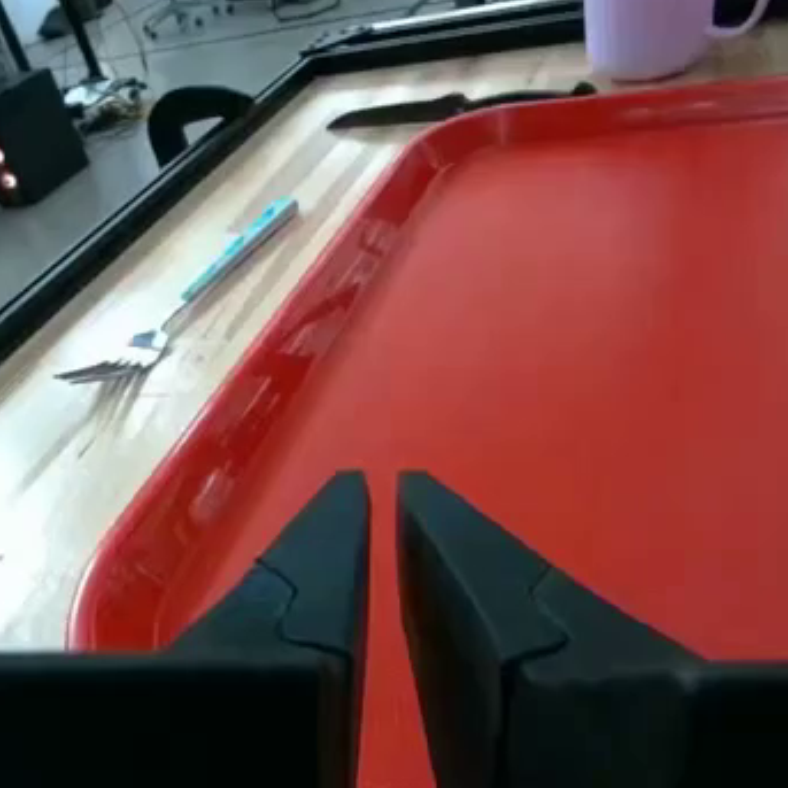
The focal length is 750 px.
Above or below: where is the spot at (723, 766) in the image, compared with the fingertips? The spot at (723, 766) appears below the fingertips in the image.
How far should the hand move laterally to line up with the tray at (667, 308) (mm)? Approximately 136 mm to the right.
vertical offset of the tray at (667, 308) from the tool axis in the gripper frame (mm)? Shift 24 mm down.
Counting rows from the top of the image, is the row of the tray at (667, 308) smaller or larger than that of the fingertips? The row number is smaller for the tray at (667, 308).
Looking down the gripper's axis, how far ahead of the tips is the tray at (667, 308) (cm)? Approx. 21.1 cm.
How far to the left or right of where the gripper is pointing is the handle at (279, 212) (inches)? Should be 1.5 in to the left.
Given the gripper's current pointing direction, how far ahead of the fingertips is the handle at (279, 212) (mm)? Roughly 393 mm.
